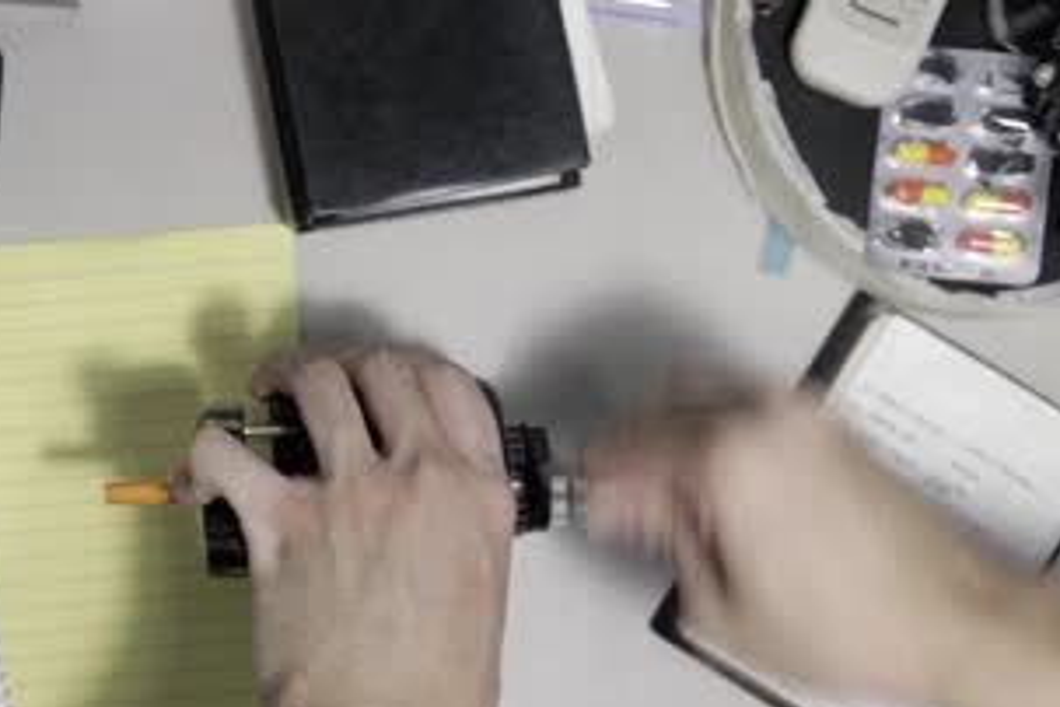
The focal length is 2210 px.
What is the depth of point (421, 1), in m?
0.795
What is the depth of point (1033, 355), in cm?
83.4
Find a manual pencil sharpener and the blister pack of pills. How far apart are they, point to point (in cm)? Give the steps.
Manual pencil sharpener: at (299, 460), depth ≈ 75.1 cm
Blister pack of pills: at (963, 173), depth ≈ 81.1 cm
Difference across the image ≈ 26.5 cm
Depth difference = 81.1 - 75.1 = 6.0 cm
Straight-line distance = sqrt(difference across the image^2 + depth difference^2) = sqrt(26.5^2 + 6.0^2) = 27.2 cm
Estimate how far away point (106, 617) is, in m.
0.828
